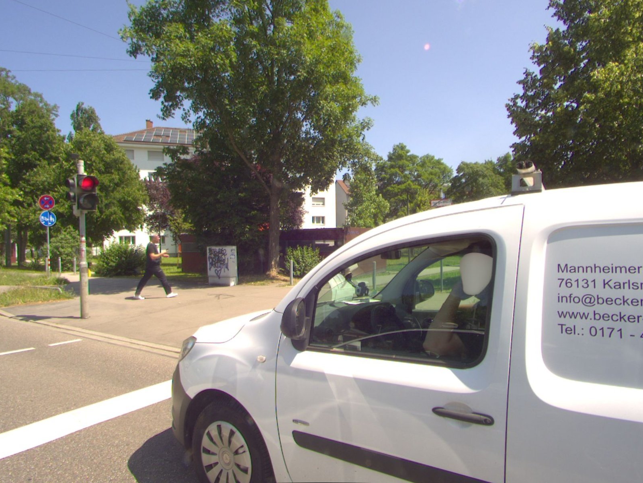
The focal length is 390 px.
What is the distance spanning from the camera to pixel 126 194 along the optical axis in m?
29.4

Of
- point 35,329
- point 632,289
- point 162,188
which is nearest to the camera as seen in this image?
point 632,289

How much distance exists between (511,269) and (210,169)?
16327mm

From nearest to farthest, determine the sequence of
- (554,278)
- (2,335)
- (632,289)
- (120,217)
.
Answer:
1. (632,289)
2. (554,278)
3. (2,335)
4. (120,217)

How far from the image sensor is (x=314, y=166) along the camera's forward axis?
16086 millimetres

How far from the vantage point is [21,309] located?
9718mm

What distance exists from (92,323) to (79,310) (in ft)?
6.59

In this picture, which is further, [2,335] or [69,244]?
[69,244]

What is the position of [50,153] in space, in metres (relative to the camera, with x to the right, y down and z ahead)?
(-23.25, -7.19, 33.77)

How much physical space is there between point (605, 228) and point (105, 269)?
21.5 m

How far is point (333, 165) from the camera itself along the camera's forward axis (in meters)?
16.1

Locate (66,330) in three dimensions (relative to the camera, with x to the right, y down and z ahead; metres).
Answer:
(-4.95, 1.66, 7.61)

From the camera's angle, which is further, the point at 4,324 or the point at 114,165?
the point at 114,165

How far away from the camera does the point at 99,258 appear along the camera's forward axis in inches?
770

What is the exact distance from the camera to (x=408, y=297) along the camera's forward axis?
3.33 metres

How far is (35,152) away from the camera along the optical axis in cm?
3254

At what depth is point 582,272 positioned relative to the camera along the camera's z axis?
4.82 ft

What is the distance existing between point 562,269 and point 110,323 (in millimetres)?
8342

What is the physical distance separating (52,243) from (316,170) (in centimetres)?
2076

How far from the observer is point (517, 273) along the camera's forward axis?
1525 mm

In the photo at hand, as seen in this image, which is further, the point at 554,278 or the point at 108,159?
the point at 108,159

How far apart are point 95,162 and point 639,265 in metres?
32.9

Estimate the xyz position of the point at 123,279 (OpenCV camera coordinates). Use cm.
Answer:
(-877, 160, 1739)
